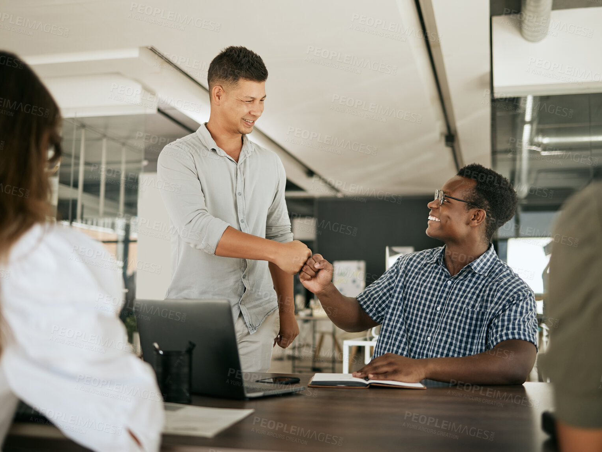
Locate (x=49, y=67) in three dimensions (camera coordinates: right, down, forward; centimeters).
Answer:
(-221, -139, 466)

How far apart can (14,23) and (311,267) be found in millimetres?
3384

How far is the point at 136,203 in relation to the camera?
544cm

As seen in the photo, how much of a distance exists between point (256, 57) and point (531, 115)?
376cm

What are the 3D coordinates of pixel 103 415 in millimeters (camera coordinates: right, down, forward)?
(-296, 283, 791)

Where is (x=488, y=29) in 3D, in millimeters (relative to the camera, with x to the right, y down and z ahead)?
(1372, -1437, 3781)

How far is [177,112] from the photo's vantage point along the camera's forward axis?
6.04m

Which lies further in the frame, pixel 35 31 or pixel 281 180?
pixel 35 31

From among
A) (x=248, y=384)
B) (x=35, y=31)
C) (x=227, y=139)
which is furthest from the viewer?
(x=35, y=31)

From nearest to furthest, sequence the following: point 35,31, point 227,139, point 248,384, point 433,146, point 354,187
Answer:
point 248,384 < point 227,139 < point 35,31 < point 433,146 < point 354,187

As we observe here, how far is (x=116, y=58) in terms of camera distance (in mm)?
4387

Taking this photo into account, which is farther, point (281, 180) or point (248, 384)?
point (281, 180)

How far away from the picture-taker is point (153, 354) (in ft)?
4.79

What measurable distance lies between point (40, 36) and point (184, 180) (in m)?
3.02

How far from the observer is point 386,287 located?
219 cm

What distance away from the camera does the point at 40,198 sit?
2.89 feet

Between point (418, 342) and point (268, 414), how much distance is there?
98 cm

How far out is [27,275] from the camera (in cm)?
78

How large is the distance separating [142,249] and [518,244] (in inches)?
152

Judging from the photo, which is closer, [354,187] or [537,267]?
[537,267]

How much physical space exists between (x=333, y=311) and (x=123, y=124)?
12.5 ft

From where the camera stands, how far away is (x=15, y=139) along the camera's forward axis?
878mm

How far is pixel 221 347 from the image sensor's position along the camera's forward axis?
1275 mm
